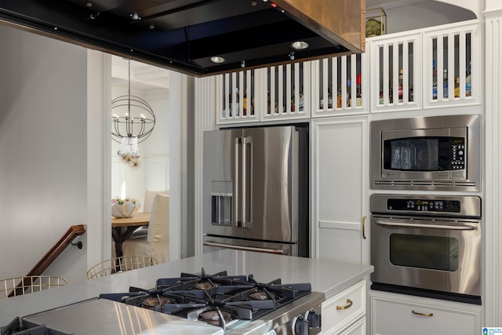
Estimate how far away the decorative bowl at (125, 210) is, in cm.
547.7
